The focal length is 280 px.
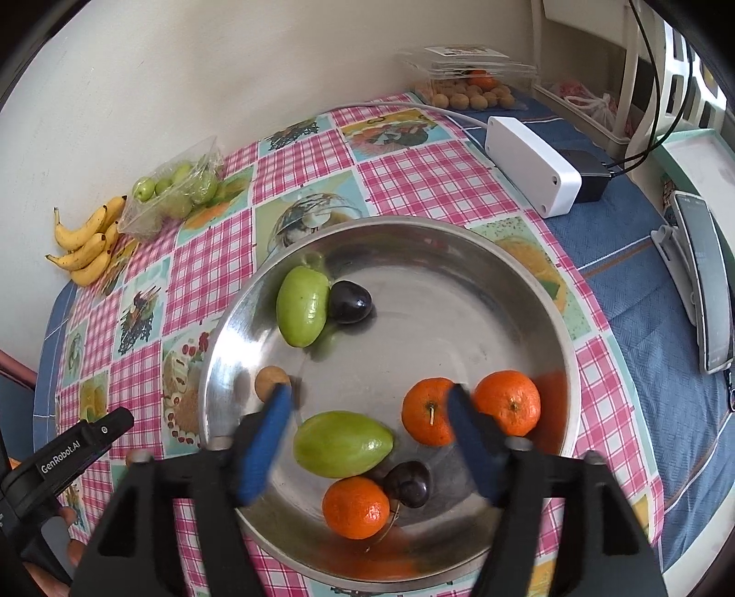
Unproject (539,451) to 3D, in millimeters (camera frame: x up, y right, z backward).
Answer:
(-39, 49, -62)

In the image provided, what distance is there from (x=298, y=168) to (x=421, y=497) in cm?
33.4

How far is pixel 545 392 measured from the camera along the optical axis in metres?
0.129

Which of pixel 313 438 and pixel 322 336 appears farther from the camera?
pixel 322 336

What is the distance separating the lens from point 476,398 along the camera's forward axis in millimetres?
133

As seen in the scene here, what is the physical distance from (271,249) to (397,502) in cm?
22.7

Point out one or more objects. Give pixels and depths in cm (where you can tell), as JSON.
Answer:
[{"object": "black adapter", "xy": [586, 177], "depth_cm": 16.7}, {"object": "white box", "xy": [533, 166], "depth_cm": 18.2}, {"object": "steel bowl", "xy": [490, 283], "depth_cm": 16.7}, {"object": "phone", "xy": [703, 280]}, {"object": "small brown fruit", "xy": [271, 380]}]

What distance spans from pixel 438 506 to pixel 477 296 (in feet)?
0.439

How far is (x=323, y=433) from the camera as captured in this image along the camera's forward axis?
0.445ft

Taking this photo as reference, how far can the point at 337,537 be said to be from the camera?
128 mm

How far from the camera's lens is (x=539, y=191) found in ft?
0.617

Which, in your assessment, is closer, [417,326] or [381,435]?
[381,435]

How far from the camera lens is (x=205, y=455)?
0.064 m

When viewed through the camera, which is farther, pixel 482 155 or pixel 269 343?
pixel 482 155

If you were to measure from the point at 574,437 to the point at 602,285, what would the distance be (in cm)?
13.0

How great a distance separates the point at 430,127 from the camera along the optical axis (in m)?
0.276

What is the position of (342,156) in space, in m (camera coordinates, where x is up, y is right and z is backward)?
(0.179, -0.027, -0.281)

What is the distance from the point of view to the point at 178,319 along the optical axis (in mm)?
239
